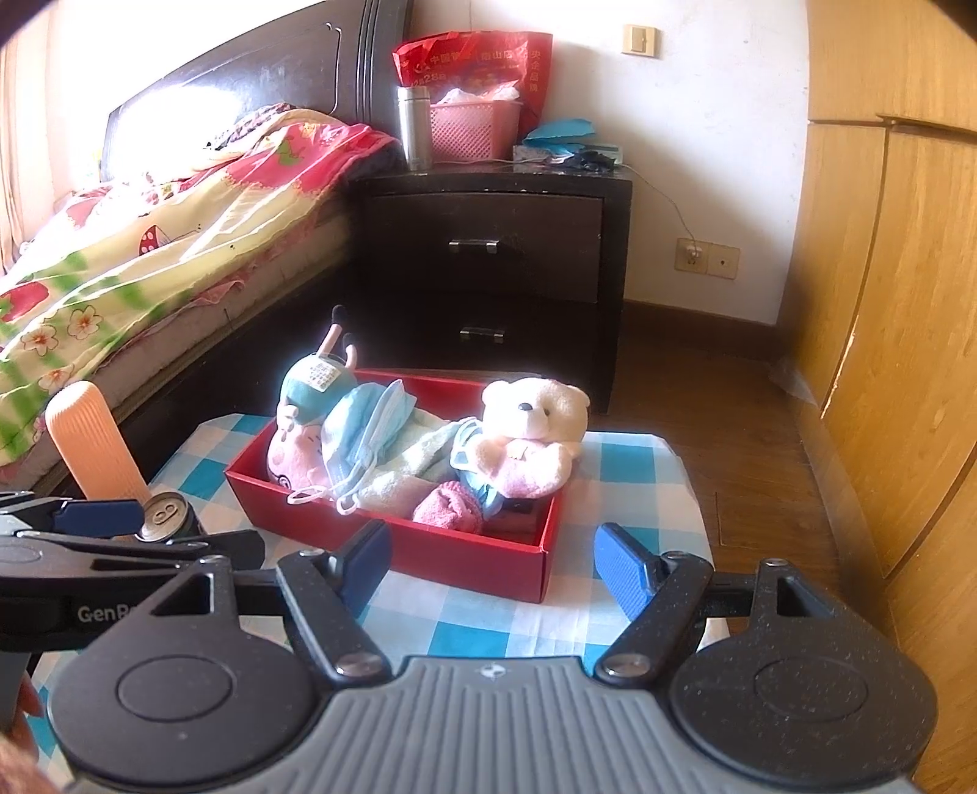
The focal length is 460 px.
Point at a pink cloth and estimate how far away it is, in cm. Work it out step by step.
Location: (446, 507)
Edges: (424, 499), (482, 511)
Apparent size = sqrt((482 - 424)^2 + (511 - 499)^2) = 59 px
True size ≈ 4.5 cm
Distance = focal length * true size / apparent size = 460 * 4.5 / 59 = 35.1 cm
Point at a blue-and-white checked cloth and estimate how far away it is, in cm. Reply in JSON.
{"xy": [635, 477], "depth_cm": 42.8}
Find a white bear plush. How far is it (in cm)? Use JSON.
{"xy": [532, 428], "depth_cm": 32.7}
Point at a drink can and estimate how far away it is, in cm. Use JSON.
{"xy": [168, 513], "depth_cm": 28.0}
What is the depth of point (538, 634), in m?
0.307
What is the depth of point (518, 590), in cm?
32.1
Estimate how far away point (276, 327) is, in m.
0.702
